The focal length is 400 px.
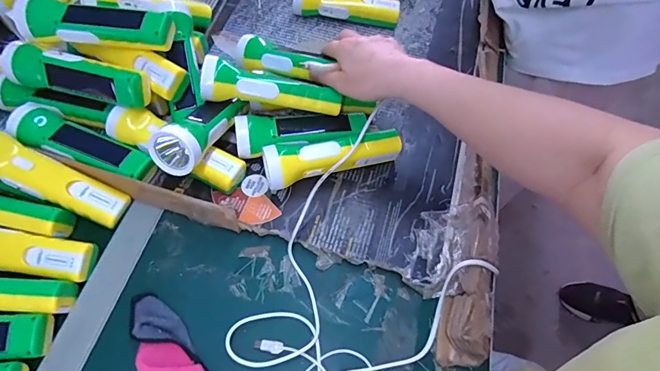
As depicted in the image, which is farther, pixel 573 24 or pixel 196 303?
pixel 573 24

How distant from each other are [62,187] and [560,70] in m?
0.666

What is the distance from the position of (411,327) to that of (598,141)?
25.1 cm

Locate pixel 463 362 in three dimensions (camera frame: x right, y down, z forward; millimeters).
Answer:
(136, 181, 412)

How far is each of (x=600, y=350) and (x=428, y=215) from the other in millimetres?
258

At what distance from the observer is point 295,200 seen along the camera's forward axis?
0.486 m

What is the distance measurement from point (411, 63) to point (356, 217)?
185mm

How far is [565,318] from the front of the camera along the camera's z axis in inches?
45.70

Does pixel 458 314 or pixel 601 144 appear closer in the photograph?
pixel 601 144

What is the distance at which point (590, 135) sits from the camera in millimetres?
336

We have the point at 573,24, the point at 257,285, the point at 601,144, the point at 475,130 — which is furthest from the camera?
the point at 573,24

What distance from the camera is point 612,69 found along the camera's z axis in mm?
567

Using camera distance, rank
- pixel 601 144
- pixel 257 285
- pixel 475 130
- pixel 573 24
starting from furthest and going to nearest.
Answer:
pixel 573 24 > pixel 257 285 > pixel 475 130 > pixel 601 144

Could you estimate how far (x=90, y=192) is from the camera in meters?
0.459

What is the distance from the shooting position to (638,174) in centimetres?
28.3

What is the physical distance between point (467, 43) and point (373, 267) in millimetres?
397

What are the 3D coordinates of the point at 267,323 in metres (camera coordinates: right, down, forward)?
(-0.066, 0.146, 0.426)

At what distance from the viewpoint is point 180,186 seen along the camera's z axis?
1.621 feet

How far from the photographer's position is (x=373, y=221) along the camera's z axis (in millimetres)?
478

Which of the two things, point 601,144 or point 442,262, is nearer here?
point 601,144

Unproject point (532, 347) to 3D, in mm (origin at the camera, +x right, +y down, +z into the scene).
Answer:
(585, 468, 1165)

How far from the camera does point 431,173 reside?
513 mm

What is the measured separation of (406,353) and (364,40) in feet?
1.150
